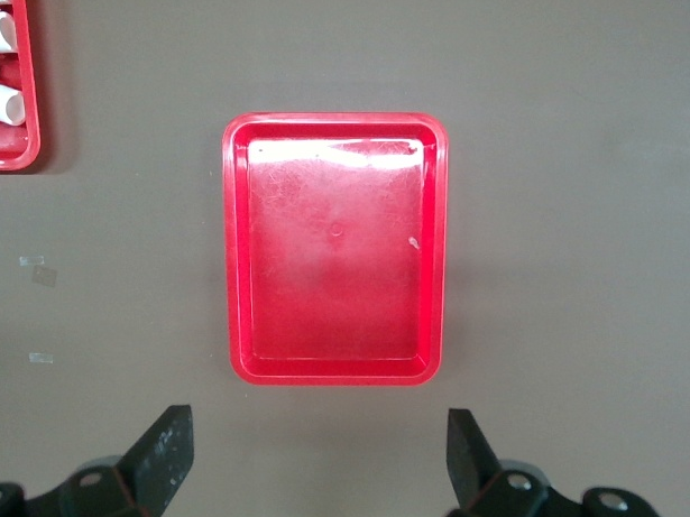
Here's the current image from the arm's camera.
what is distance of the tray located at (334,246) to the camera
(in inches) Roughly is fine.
22 in
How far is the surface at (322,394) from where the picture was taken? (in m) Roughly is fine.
0.58 m
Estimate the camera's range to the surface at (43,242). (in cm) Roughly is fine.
56 cm
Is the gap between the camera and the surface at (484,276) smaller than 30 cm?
no
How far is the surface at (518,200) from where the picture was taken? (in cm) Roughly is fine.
54 cm
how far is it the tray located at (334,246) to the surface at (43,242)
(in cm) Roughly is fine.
38 cm
